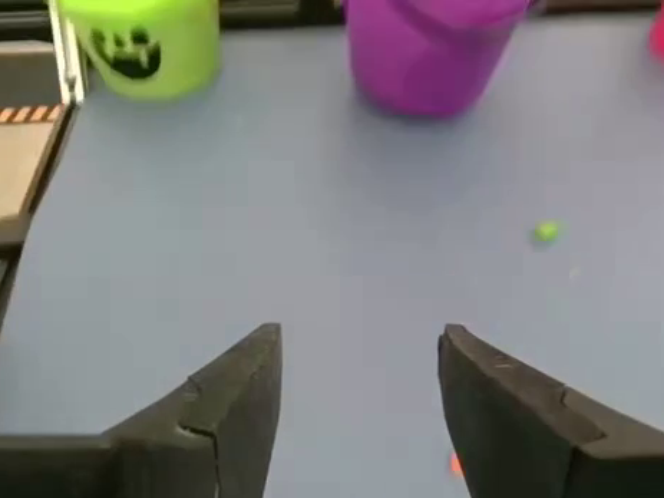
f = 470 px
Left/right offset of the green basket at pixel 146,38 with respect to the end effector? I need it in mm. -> 143 left
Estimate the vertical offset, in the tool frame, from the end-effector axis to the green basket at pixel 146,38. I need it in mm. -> 91 up
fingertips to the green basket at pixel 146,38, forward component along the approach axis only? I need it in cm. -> 29.5
